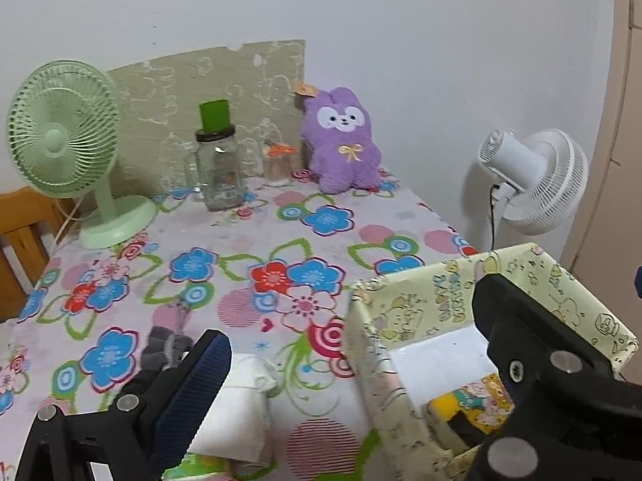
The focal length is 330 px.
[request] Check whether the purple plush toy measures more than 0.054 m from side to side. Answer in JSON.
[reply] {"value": true}
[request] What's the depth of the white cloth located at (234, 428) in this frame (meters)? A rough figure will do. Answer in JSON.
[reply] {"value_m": 0.19}
